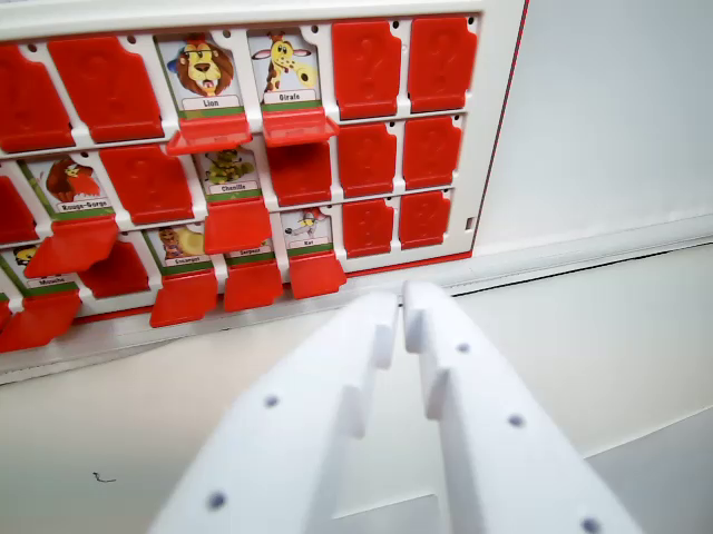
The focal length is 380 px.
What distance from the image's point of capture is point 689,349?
282 mm

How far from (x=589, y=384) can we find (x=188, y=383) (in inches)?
10.15

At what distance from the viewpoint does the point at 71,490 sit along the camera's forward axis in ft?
0.68

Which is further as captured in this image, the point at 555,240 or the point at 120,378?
the point at 555,240

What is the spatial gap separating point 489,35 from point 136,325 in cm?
22.0

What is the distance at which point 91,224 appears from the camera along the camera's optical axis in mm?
168

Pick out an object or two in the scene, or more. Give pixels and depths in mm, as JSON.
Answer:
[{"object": "Lion card", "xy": [201, 72], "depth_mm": 146}, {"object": "Rouge-Gorge card", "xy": [72, 183], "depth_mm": 159}, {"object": "Chenille card", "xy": [230, 171], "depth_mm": 175}, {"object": "white game board", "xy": [497, 135], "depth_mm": 187}, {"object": "Girafe card", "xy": [285, 69], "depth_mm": 153}]

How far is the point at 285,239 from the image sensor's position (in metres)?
0.21

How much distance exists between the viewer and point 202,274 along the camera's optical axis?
0.20 m

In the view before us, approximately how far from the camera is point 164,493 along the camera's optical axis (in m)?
0.21

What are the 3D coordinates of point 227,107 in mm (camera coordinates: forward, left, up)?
(156, 52, 59)

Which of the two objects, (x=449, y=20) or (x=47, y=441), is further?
(x=47, y=441)

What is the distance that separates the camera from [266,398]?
63mm

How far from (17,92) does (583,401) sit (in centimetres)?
33.6

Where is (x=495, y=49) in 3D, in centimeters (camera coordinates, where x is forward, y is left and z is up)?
(16.1, -5.7, 8.5)

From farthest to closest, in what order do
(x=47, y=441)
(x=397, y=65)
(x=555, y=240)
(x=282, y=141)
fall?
(x=555, y=240) → (x=47, y=441) → (x=397, y=65) → (x=282, y=141)

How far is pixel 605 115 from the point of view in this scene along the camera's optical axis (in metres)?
0.22

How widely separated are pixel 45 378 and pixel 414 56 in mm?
250
